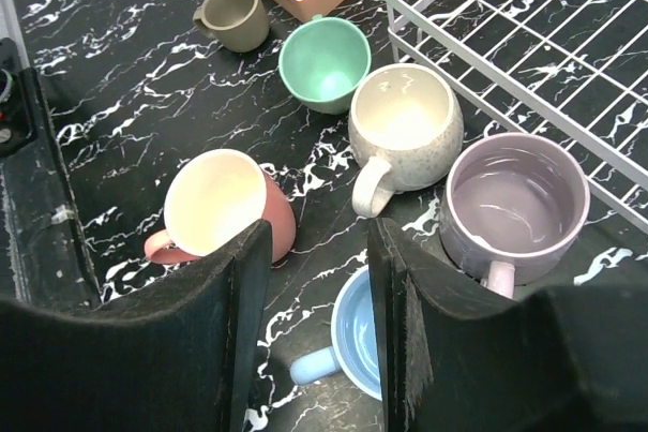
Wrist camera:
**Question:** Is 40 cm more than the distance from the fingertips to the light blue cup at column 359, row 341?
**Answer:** Yes

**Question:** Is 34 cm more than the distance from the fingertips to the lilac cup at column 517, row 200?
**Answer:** Yes

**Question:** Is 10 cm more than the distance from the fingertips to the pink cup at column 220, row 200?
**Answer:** No

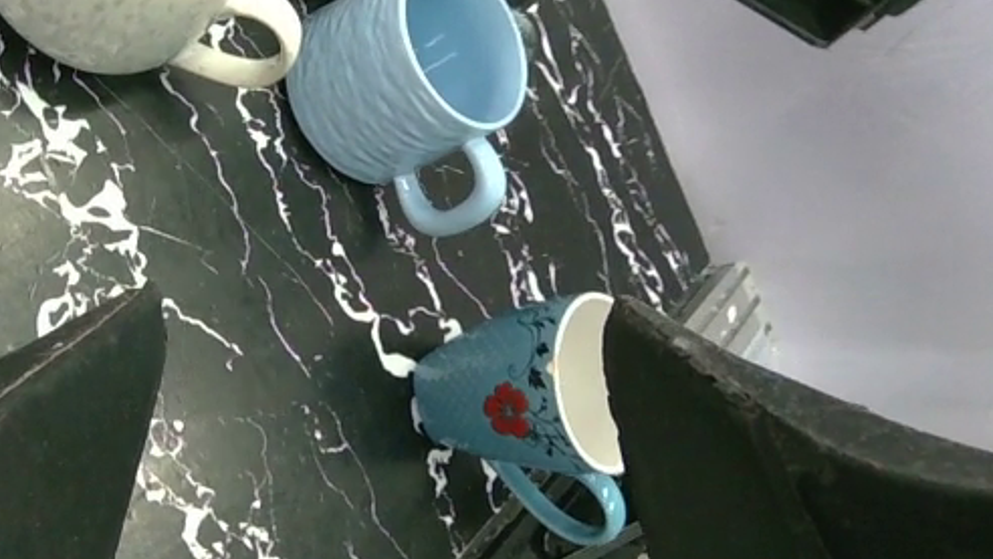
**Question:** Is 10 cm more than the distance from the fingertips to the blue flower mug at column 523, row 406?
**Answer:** No

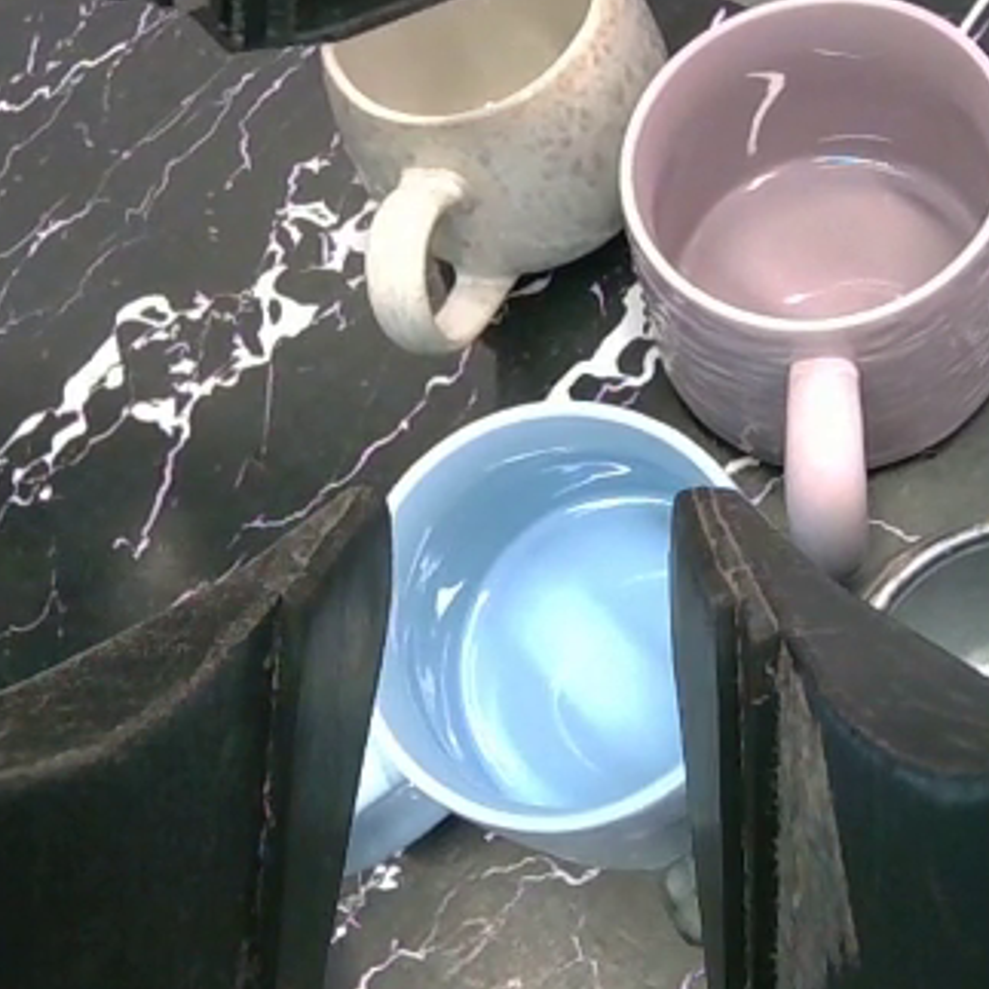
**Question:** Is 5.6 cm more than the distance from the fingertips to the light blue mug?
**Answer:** No

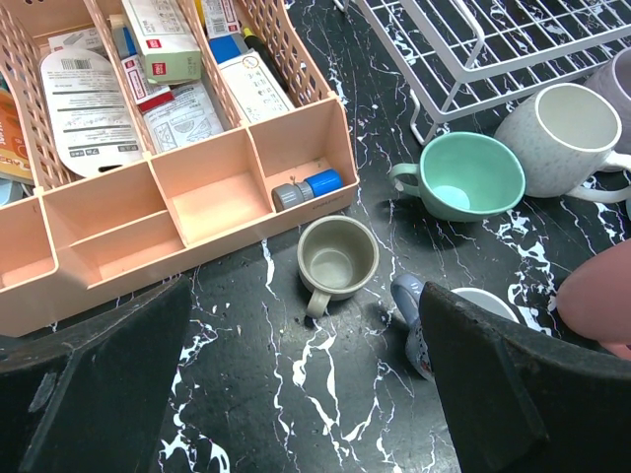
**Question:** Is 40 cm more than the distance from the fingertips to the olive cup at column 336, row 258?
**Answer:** Yes

